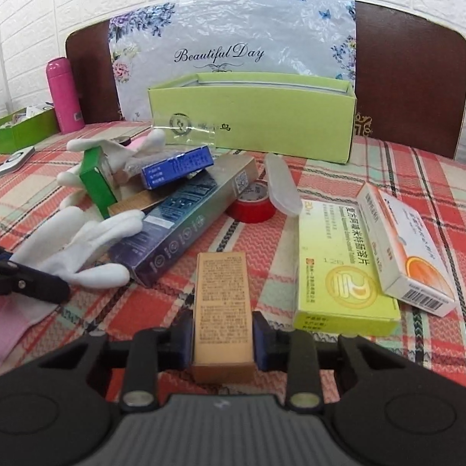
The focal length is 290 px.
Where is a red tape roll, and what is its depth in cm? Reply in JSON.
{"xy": [253, 203], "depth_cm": 24.2}
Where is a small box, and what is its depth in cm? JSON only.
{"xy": [223, 306], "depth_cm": 13.7}
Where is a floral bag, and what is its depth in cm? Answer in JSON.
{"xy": [220, 42], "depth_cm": 40.9}
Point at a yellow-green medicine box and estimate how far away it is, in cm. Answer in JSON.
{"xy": [337, 260], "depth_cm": 18.0}
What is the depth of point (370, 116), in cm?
40.0
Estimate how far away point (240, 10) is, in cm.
35.8
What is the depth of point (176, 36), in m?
0.42
